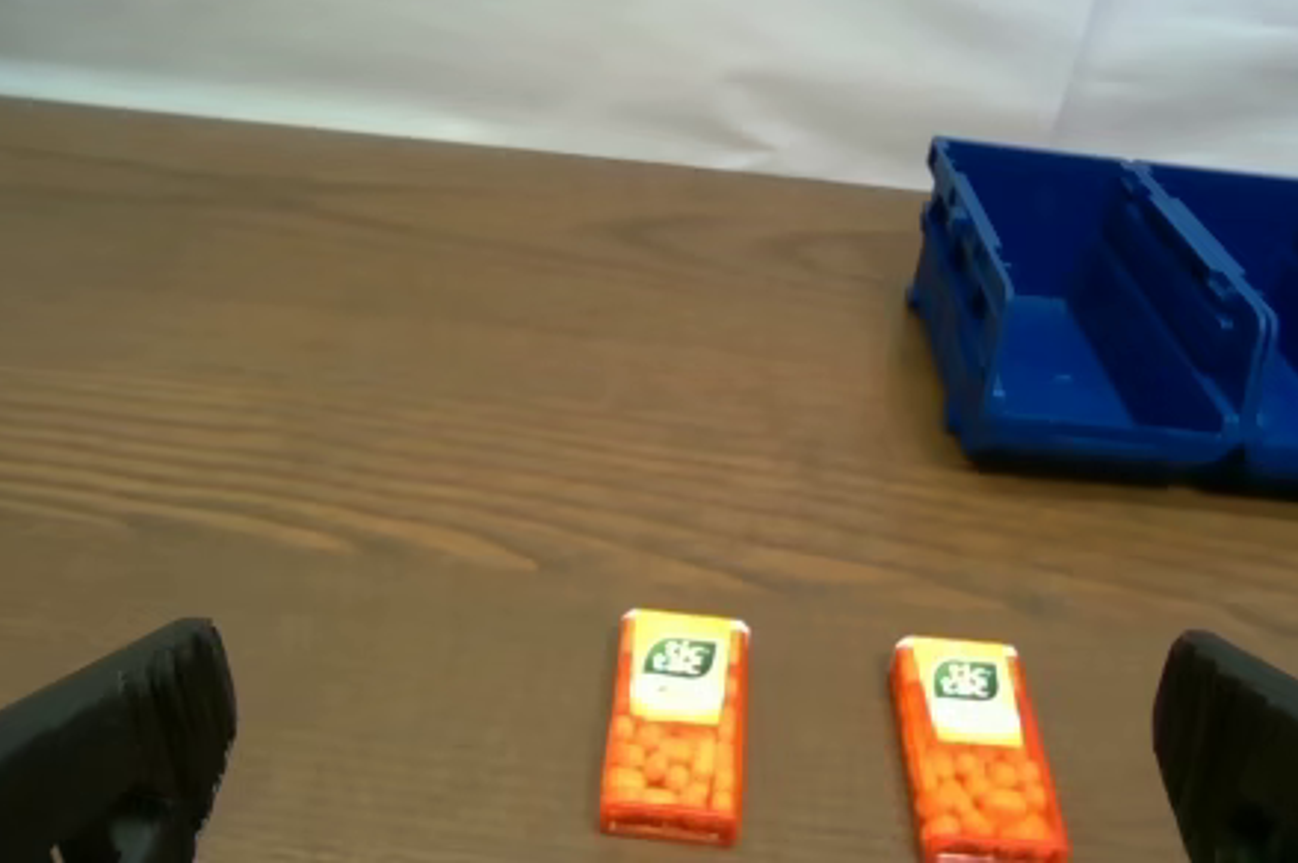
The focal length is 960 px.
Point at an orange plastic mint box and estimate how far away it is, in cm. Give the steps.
Position in the image: (678, 719)
Endpoints: (612, 719), (744, 734)
Size in pixels = √((744 - 612)² + (734 - 719)²) = 133 px
True size ≈ 3.6 cm
Distance = focal length · true size / size in pixels = 960 · 3.6 / 133 = 26.0 cm
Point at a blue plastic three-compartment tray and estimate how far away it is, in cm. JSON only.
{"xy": [1269, 332], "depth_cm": 34.0}
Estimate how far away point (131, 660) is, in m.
0.086
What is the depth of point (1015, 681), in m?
0.282
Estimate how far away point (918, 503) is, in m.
0.362
